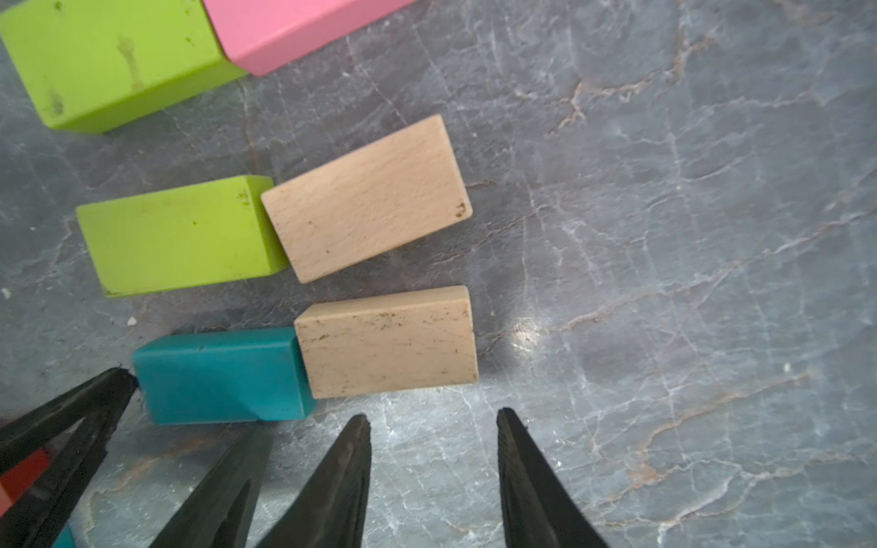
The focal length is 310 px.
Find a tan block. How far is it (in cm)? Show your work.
Position in the image: (397, 341)
Opposite edges: (302, 352), (473, 333)
Apparent span = √((473 - 302)² + (352 - 333)²) = 172 px
Actual span ≈ 6.0 cm
Depth = focal length × actual span / apparent span = 310 × 6.0 / 172 = 10.8 cm
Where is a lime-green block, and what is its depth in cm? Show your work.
Position in the image: (187, 236)
Opposite edges: (91, 256), (270, 222)
Apparent span = √((270 - 91)² + (256 - 222)²) = 182 px
Actual span ≈ 6.2 cm
Depth = focal length × actual span / apparent span = 310 × 6.2 / 182 = 10.6 cm
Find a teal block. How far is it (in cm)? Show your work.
Position in the image: (233, 375)
Opposite edges: (139, 383), (305, 372)
Apparent span = √((305 - 139)² + (383 - 372)²) = 166 px
Actual span ≈ 6.3 cm
Depth = focal length × actual span / apparent span = 310 × 6.3 / 166 = 11.8 cm
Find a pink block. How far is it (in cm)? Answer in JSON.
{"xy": [269, 33], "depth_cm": 8.4}
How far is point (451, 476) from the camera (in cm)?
13.1
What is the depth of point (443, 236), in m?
0.108
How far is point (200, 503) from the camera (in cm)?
9.8
